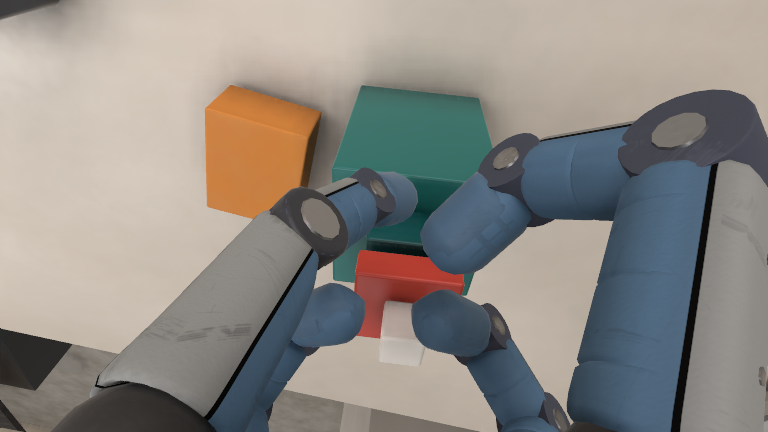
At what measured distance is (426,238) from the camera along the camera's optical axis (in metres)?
0.093

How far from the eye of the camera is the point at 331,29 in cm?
29.6

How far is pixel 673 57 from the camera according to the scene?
28.8 cm

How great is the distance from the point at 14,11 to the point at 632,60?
442 millimetres

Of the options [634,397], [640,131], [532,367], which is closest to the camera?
[634,397]

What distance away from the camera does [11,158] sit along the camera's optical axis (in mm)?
401

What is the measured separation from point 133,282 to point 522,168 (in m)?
0.579

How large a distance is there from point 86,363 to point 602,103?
3489 mm

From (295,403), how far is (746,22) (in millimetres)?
3110

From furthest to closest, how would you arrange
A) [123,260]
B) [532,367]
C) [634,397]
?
[532,367], [123,260], [634,397]

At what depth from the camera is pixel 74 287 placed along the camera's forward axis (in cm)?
53.6

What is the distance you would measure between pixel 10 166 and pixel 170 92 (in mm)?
227

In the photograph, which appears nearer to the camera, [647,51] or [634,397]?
[634,397]

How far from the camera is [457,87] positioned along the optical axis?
316 mm

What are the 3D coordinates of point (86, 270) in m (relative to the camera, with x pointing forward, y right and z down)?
(0.510, -0.396, 0.072)

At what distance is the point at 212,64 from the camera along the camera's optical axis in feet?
1.052

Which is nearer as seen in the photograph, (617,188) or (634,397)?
(634,397)

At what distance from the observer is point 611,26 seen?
27.9 centimetres

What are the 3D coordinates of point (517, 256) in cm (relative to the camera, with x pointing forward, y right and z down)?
(42.9, 14.9, 4.5)

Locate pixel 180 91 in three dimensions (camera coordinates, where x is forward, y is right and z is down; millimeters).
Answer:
(338, -179, -110)

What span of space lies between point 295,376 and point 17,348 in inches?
53.73

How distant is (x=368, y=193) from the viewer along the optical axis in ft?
0.350

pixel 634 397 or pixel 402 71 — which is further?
pixel 402 71
